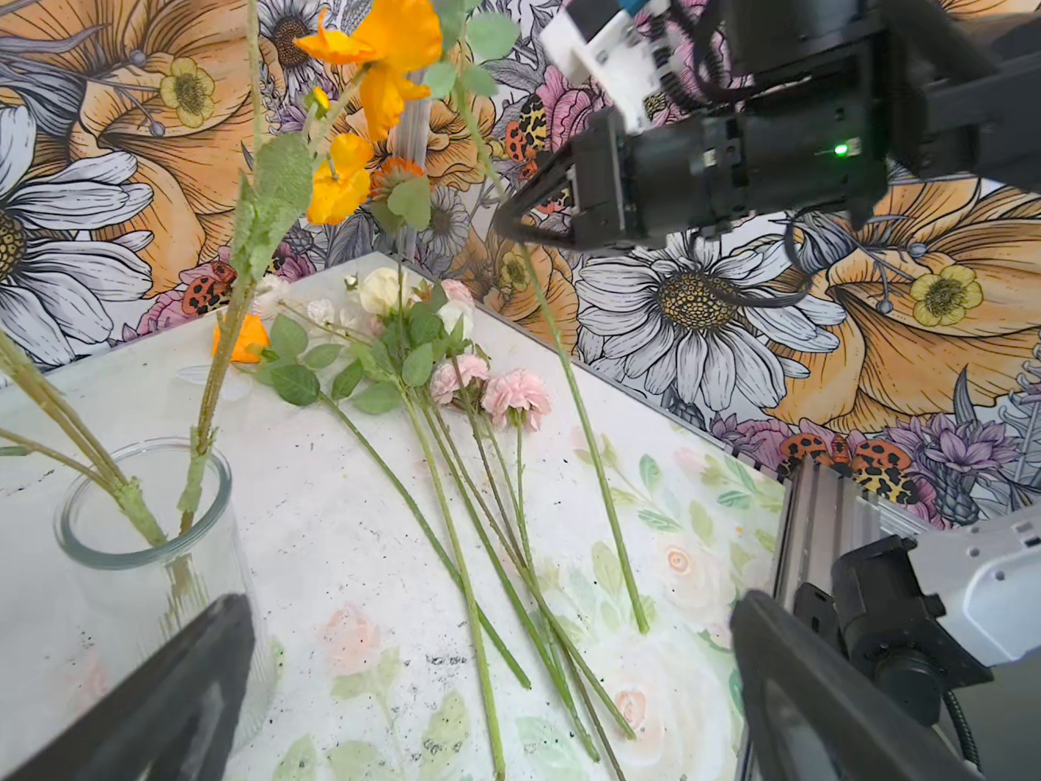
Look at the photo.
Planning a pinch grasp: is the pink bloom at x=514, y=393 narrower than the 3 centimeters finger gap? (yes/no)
No
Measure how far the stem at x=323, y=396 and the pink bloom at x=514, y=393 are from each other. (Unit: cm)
21.5 centimeters
